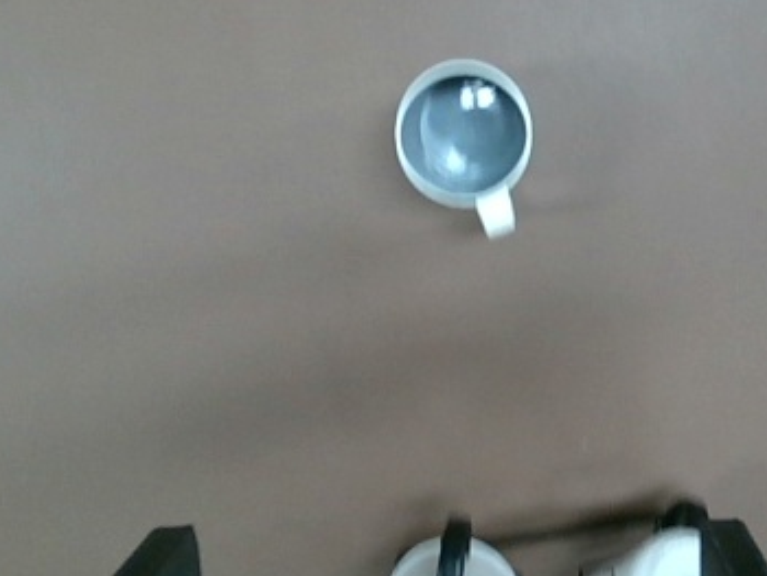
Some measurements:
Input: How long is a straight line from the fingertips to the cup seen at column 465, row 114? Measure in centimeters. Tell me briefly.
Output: Measured from the fingertips, the cup seen at column 465, row 114 is 44.2 cm away.
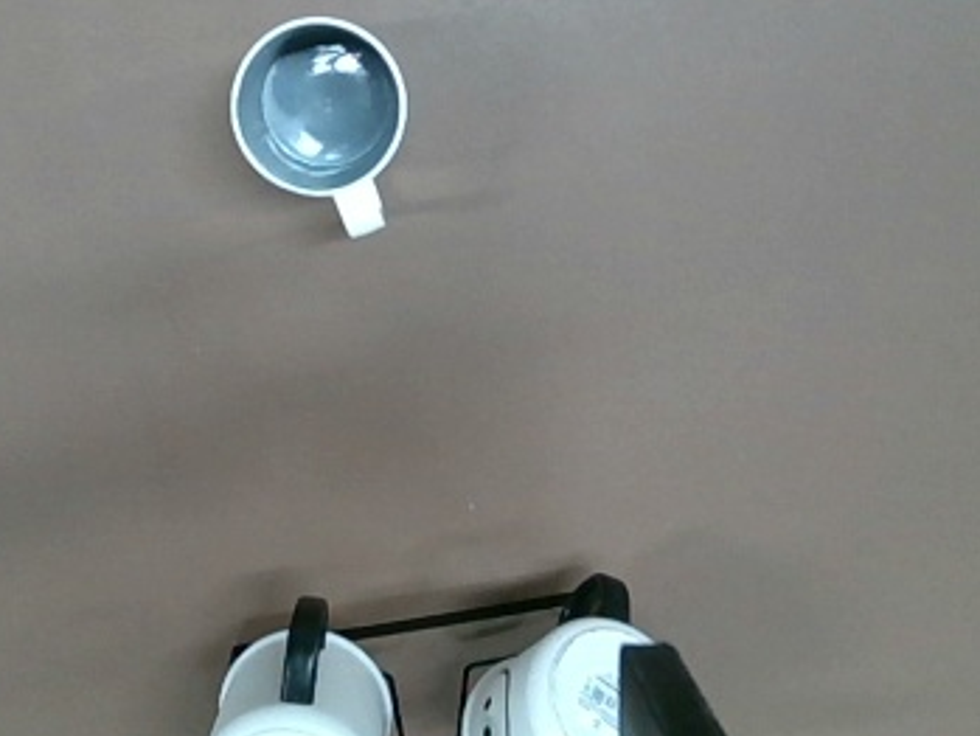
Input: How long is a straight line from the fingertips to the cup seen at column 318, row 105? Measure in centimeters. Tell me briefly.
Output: Measured from the fingertips, the cup seen at column 318, row 105 is 44.7 cm away.
